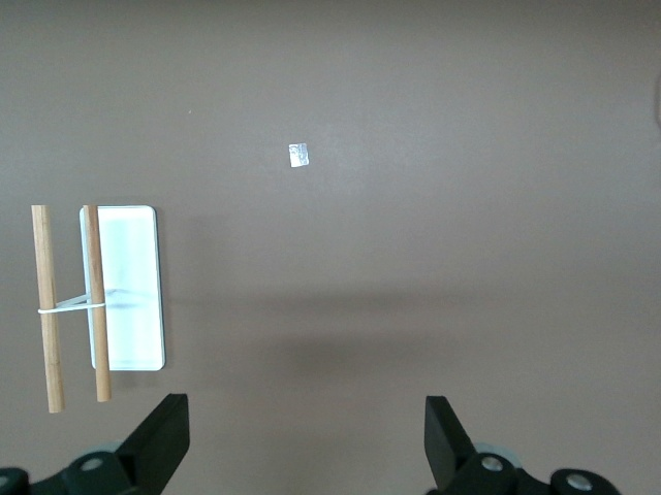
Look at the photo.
More than 800 mm between the camera and the spot at pixel (x=103, y=354)?
nope
Looking at this photo, what's the depth of the spot at pixel (x=132, y=240), in millimetres? A rough figure will do. Number only.
567
How far would I have to move to get from the spot at pixel (x=529, y=213) to the spot at pixel (x=618, y=80) in a straight line, in millimetres? A rough figure will do. Number only.
208
Find the depth of the spot at pixel (x=160, y=43). (Unit: millimetres) A rough figure will do. Number only.
543
